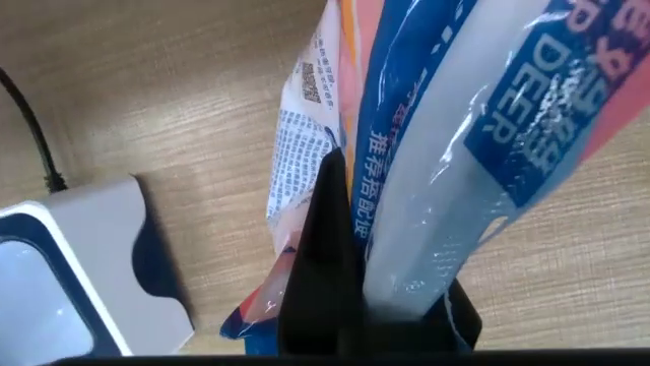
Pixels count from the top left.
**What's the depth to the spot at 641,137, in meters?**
Approximately 0.15 m.

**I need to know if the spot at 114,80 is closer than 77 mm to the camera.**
No.

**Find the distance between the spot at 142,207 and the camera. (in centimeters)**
Approximately 18 cm.

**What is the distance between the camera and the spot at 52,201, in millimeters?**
Approximately 149 mm.

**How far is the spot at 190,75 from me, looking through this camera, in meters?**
Approximately 0.17 m.

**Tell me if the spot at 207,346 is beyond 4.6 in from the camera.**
Yes.

